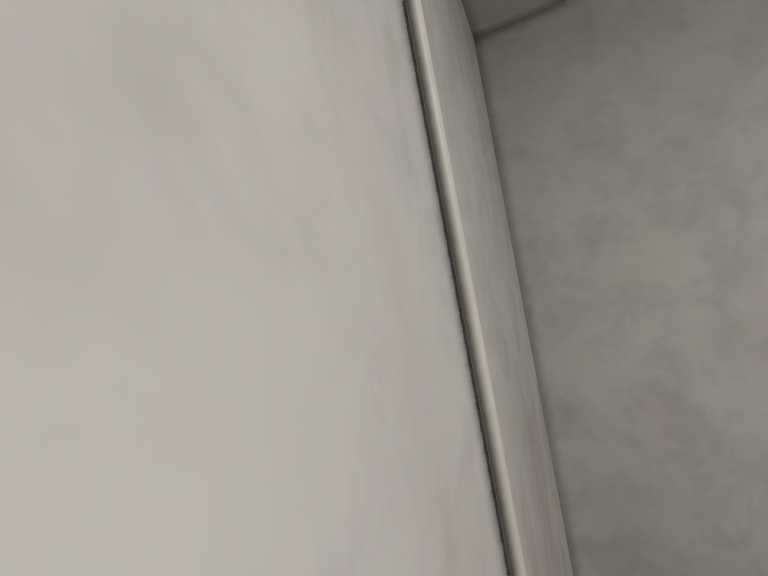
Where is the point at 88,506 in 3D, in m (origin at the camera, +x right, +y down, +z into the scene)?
(-0.065, 0.048, 0.087)

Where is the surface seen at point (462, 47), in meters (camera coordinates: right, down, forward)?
(0.201, -0.615, 1.004)

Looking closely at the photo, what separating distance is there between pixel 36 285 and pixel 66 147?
0.035m

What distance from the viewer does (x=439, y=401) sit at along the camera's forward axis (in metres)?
0.330

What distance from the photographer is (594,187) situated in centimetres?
129.9

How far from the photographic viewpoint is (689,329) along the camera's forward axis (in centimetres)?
122.2

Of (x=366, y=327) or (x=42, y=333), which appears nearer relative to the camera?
(x=42, y=333)

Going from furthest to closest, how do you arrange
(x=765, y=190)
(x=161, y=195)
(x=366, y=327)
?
(x=765, y=190) → (x=366, y=327) → (x=161, y=195)

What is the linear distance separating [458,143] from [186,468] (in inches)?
25.89

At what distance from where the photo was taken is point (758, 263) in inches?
45.27

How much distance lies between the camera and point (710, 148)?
1.177 metres

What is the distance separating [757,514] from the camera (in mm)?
1184

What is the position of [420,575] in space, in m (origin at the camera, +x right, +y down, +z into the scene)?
(0.022, 0.174, 0.238)

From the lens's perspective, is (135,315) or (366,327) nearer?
(135,315)

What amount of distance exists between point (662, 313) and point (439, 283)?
3.907 ft

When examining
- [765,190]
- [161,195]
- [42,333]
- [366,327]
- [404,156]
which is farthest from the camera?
[765,190]

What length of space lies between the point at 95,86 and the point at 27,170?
33 mm

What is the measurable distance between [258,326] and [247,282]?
0.66 inches

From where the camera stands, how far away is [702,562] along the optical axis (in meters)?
1.245

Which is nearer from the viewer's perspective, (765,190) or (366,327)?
(366,327)

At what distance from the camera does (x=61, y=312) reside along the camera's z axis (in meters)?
0.089

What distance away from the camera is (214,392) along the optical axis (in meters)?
0.123

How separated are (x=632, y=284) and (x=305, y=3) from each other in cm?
135.7
